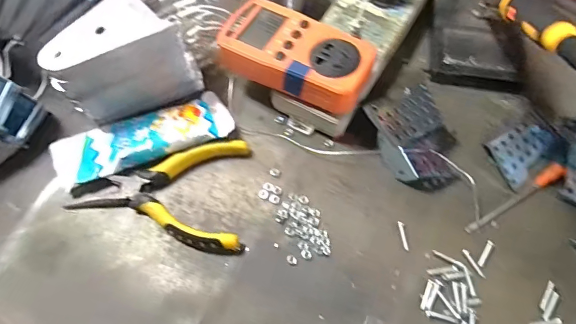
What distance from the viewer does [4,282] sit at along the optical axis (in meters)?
0.301

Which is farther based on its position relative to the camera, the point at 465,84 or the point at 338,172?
the point at 465,84

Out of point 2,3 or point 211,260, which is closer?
point 211,260

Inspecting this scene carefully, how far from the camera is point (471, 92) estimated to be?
38.3cm

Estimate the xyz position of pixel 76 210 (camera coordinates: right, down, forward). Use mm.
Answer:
(-176, 41, 323)

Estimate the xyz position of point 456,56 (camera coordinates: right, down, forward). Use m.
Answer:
(0.168, -0.105, 0.388)

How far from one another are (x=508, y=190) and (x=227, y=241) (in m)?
0.240

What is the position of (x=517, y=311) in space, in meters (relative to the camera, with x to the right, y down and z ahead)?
(0.170, 0.111, 0.288)

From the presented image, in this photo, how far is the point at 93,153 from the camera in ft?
1.116

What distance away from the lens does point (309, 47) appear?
0.323m

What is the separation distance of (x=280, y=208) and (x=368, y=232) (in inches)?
2.95

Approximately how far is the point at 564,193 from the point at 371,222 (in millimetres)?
165

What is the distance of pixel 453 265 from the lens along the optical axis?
301 mm

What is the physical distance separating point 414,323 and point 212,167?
207 mm

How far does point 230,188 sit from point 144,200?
2.79 inches

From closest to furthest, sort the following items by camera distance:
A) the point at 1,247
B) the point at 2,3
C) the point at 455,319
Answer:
1. the point at 455,319
2. the point at 1,247
3. the point at 2,3

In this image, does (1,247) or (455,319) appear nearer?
(455,319)

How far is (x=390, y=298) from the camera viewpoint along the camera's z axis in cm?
29.4

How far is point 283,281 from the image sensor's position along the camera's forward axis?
11.83 inches

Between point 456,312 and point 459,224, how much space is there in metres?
0.071

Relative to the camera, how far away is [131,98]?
0.352 meters

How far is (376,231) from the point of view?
0.316 meters

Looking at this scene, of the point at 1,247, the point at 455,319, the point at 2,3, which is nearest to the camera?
the point at 455,319
